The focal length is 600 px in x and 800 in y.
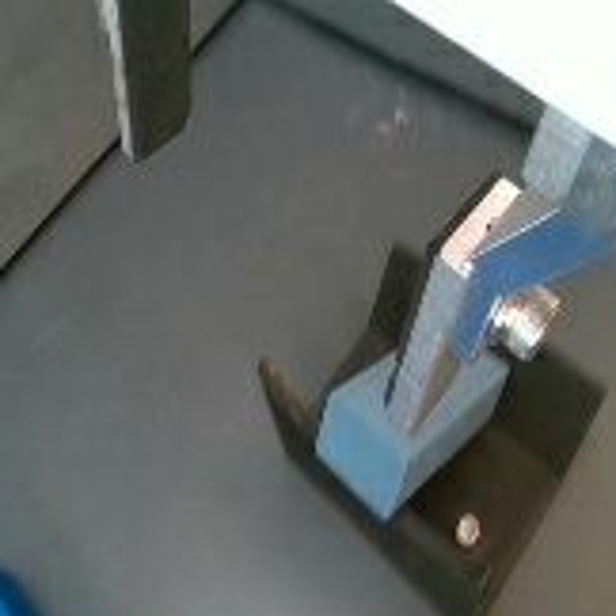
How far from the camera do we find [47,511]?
34.7 cm

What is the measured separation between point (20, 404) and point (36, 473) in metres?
0.045

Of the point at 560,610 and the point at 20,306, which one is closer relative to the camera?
the point at 560,610

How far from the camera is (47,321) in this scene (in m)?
0.414

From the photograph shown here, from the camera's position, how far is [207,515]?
0.332 m

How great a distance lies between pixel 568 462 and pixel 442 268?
232 millimetres

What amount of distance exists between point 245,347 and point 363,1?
8.87 inches

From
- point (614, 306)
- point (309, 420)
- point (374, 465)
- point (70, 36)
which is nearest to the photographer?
point (374, 465)

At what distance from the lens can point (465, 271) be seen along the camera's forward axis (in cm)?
10.2

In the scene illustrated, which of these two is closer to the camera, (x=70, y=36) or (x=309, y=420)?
(x=309, y=420)

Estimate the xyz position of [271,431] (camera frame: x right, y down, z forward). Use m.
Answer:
(-0.022, 0.055, 0.349)

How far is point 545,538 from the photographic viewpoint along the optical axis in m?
0.302

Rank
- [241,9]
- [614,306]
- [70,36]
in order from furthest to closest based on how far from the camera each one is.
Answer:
[241,9]
[70,36]
[614,306]

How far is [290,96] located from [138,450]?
23.8cm

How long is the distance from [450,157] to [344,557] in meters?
0.217

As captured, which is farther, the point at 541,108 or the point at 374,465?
the point at 541,108

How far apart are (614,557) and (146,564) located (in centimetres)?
23.8

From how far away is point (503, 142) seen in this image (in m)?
0.417

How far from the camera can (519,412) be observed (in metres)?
0.315

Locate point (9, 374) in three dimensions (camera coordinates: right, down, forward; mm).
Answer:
(-212, 35, 399)

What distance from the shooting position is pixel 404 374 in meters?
0.122

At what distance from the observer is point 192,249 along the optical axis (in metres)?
0.421

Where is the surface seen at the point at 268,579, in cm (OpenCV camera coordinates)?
(-2.1, 10.9, 31.1)
